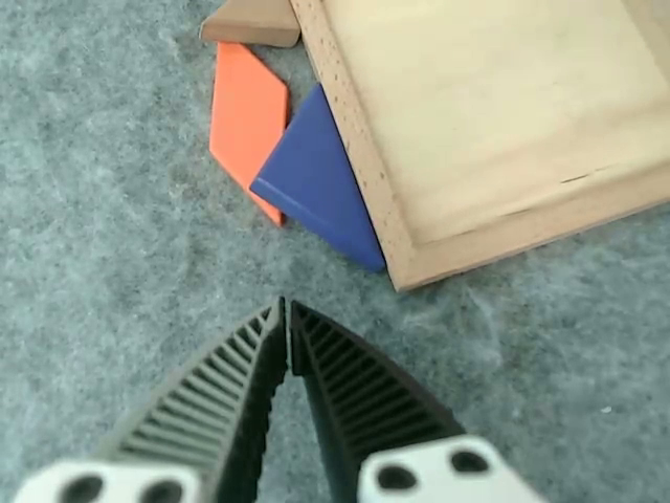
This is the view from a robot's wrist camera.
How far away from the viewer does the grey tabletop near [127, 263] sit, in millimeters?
142 mm

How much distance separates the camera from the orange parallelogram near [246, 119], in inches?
5.9 in

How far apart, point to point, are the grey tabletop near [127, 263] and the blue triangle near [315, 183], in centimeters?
6.1 cm

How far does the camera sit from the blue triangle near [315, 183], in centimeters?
13.6 cm

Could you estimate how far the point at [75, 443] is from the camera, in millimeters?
135 mm

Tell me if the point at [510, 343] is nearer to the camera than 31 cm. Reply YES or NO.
YES

